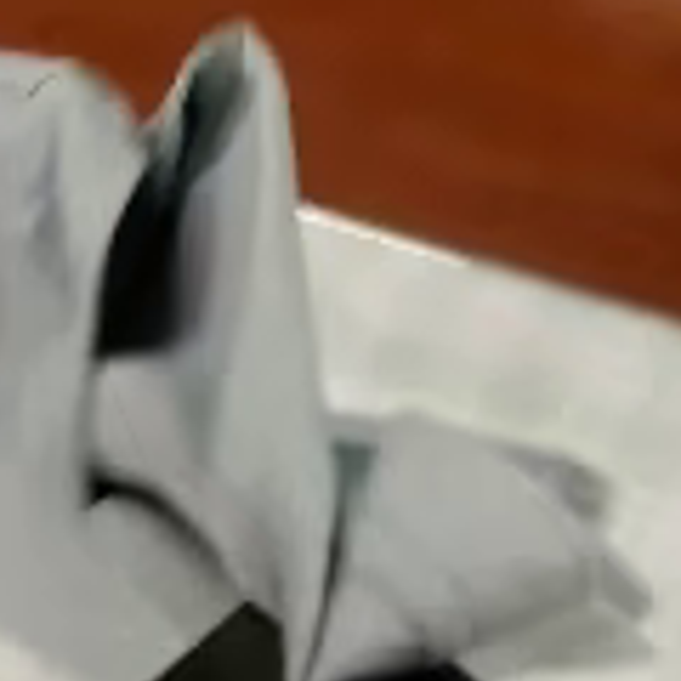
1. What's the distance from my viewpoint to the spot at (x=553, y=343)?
28.5 inches
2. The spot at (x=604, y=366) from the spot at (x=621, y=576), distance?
4.8 inches
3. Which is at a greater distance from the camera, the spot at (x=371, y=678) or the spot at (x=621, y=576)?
the spot at (x=621, y=576)
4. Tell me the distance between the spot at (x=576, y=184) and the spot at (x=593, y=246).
1.4 inches
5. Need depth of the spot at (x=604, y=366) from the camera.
28.0 inches
